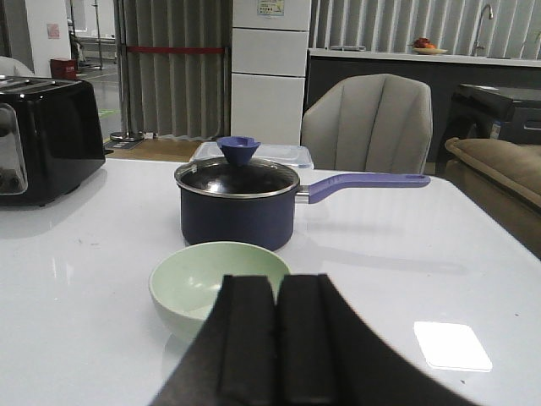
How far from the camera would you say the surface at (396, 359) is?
7.9 cm

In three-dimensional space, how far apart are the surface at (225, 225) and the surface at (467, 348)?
29.8 cm

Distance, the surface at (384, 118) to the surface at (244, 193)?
112.2 cm

